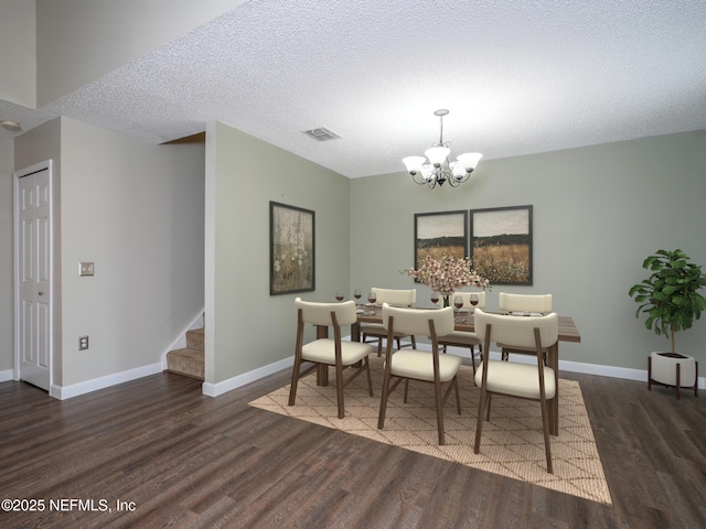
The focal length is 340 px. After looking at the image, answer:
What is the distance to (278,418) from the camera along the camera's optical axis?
281 cm

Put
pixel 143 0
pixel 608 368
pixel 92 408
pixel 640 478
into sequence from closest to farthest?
1. pixel 640 478
2. pixel 143 0
3. pixel 92 408
4. pixel 608 368

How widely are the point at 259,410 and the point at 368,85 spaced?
2.83 meters

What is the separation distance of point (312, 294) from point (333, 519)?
3168 millimetres

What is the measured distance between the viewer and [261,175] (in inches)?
153

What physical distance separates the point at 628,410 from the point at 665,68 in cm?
271

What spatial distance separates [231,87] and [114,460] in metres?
2.77

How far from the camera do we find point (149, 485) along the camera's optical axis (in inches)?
76.5

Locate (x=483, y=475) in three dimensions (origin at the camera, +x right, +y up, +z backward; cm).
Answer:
(78, -126, -205)

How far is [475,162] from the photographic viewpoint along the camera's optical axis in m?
3.22

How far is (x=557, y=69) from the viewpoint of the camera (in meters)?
2.47

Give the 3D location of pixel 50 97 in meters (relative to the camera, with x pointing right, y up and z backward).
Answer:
(-2.60, 1.44, -2.96)

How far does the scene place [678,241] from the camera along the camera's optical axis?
12.0ft

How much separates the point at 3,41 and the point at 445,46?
3.75 m

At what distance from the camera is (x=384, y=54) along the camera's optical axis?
2.29m

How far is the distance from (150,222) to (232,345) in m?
1.75

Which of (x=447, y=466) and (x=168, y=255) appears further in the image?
(x=168, y=255)

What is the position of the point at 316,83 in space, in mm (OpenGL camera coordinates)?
(-287, 1411, -2676)

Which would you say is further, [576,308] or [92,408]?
[576,308]

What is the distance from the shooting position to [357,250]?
5520 millimetres

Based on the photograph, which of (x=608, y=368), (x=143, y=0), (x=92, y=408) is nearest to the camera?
(x=143, y=0)

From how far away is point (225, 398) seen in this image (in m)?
3.23

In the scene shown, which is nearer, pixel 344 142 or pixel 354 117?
pixel 354 117
